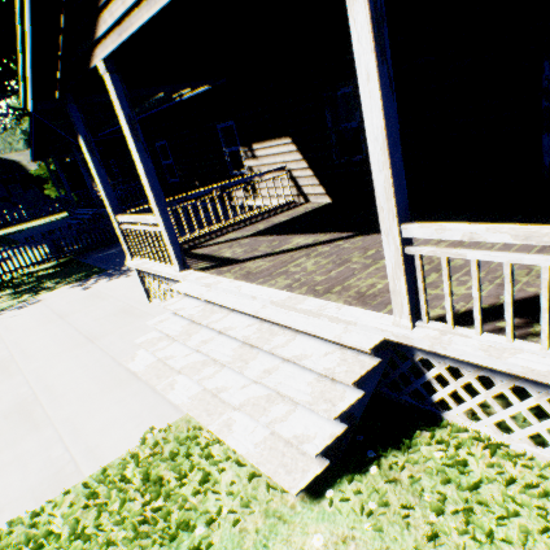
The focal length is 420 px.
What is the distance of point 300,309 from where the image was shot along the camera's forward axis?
4.97m

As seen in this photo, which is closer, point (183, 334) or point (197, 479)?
point (197, 479)

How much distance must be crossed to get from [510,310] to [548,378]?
555mm

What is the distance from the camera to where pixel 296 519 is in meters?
3.42

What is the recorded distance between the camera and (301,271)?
6.43m

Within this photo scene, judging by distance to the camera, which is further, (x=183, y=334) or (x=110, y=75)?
(x=110, y=75)

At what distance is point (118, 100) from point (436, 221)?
553 centimetres

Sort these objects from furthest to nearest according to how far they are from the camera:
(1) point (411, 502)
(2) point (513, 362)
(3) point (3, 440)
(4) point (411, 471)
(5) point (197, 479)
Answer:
(3) point (3, 440), (5) point (197, 479), (4) point (411, 471), (1) point (411, 502), (2) point (513, 362)

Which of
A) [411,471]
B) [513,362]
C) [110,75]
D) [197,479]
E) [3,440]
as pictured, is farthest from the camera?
[110,75]

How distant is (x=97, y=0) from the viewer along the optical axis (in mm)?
6128

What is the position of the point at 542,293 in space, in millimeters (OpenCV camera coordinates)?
(1915, 139, 2779)

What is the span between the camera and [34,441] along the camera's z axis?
18.7ft

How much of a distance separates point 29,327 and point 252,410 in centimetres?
837

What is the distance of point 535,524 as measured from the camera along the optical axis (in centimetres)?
278

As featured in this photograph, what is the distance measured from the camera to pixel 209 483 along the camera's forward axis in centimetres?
411

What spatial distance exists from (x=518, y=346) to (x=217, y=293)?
440cm

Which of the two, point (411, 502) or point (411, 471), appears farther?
point (411, 471)

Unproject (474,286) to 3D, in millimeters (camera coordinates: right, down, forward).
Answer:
(1609, 97, 3197)

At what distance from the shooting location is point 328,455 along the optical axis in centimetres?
382

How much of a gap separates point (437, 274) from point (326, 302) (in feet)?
4.85

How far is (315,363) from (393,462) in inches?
47.5

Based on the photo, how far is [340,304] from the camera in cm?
474

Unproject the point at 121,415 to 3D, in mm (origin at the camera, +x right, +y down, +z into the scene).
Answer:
(-2060, 1939, 5746)
